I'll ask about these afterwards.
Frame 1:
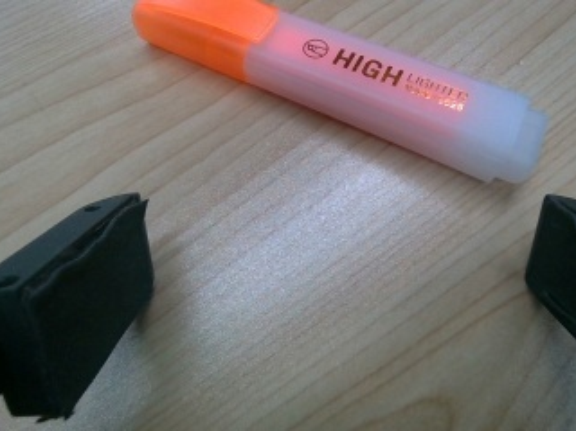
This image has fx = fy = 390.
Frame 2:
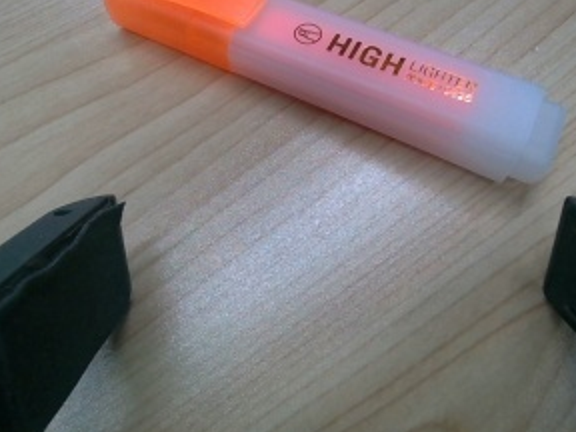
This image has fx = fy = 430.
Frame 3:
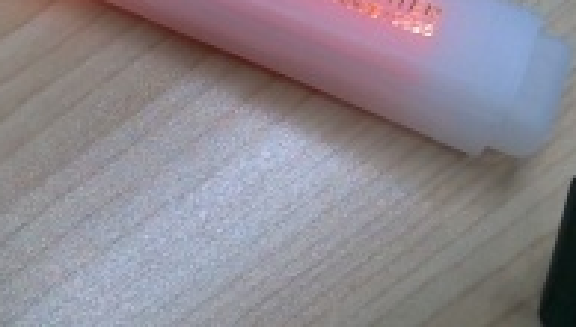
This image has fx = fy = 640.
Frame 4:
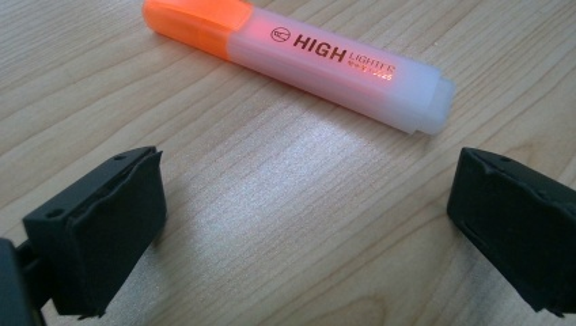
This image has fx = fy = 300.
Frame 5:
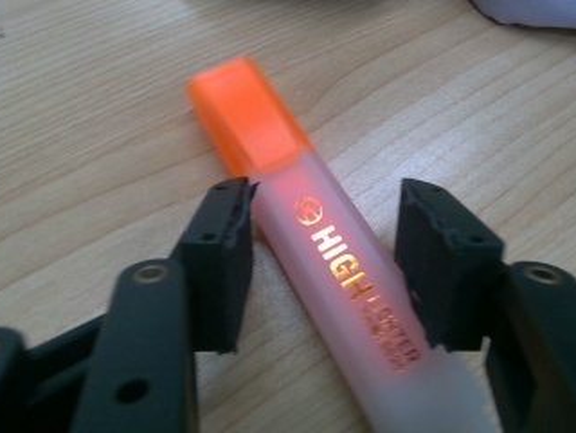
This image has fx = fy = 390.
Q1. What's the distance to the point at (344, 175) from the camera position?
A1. About 119 mm.

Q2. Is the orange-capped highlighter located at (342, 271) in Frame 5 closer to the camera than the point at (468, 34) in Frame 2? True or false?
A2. True.

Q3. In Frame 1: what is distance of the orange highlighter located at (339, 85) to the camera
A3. About 103 mm.

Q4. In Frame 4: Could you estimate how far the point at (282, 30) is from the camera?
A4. About 107 mm.

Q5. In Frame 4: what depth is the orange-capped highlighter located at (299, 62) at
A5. About 104 mm.

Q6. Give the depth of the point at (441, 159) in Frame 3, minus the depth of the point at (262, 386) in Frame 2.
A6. 24 mm.

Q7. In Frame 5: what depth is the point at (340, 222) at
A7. About 102 mm.

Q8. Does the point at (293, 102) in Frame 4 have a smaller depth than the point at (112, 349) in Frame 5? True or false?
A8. False.

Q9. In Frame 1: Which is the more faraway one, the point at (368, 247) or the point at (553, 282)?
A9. The point at (368, 247).

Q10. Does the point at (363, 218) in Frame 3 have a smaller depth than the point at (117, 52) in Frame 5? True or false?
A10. True.

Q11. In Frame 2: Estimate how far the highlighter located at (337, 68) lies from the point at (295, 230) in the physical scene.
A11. About 40 mm.

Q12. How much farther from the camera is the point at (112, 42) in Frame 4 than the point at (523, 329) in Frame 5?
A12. 63 mm.

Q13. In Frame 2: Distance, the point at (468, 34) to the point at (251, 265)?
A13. About 92 mm.

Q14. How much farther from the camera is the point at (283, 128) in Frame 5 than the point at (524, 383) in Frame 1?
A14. 25 mm.

